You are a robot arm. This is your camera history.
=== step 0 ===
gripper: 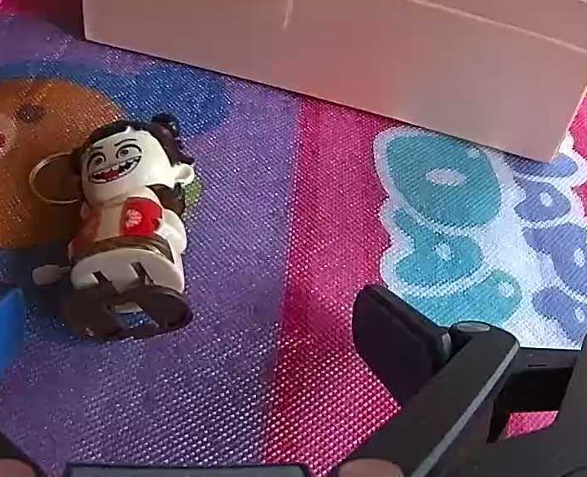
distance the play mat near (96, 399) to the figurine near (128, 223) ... 1.8 in
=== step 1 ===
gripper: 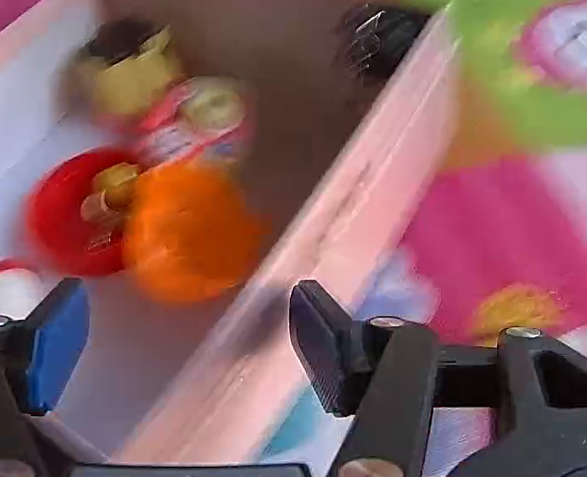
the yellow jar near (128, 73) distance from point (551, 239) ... 7.5 in
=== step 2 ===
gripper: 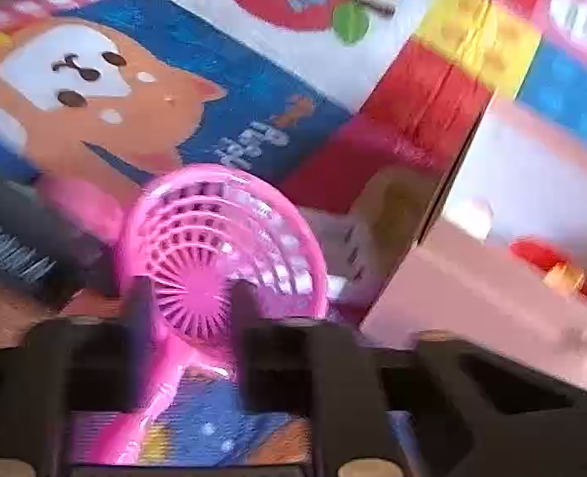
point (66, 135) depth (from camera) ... 11.6 in
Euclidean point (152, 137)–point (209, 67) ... 4.3 in
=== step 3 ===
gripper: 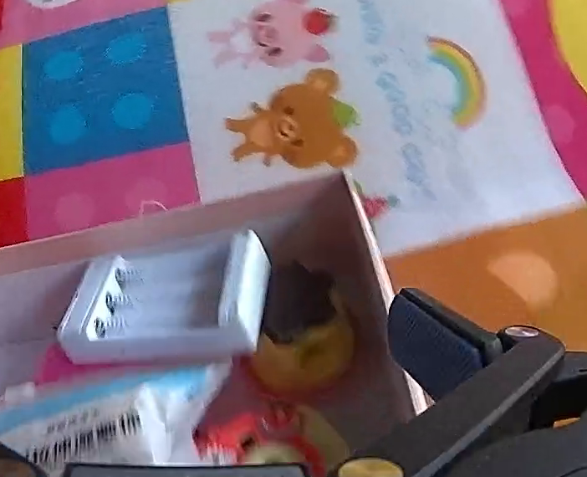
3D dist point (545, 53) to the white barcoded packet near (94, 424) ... 12.4 in
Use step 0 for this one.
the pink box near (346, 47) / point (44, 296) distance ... 5.3 in
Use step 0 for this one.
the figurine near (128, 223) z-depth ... 5.9 in
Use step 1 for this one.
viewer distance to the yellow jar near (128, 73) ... 10.0 in
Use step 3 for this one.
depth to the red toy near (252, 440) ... 8.7 in
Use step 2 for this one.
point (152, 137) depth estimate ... 12.9 in
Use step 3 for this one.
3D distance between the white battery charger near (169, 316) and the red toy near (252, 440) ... 2.2 in
